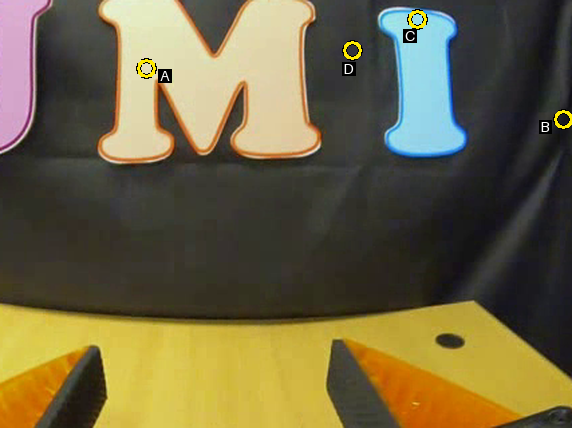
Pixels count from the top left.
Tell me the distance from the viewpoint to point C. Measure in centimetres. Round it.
64 centimetres.
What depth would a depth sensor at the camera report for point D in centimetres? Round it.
63 centimetres.
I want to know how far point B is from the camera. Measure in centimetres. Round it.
73 centimetres.
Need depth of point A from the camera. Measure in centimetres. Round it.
57 centimetres.
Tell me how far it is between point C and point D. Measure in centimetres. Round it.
14 centimetres.
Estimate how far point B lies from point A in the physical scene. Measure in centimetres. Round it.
80 centimetres.
